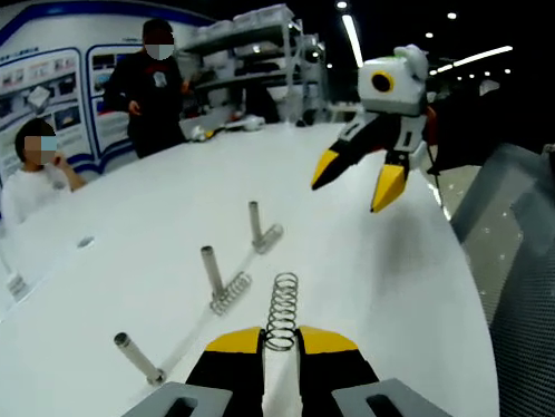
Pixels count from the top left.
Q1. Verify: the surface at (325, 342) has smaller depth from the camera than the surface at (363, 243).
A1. yes

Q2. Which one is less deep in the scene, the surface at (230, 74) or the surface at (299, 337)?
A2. the surface at (299, 337)

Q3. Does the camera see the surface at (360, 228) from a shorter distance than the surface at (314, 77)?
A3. yes

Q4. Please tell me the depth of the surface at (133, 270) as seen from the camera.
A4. 261 mm

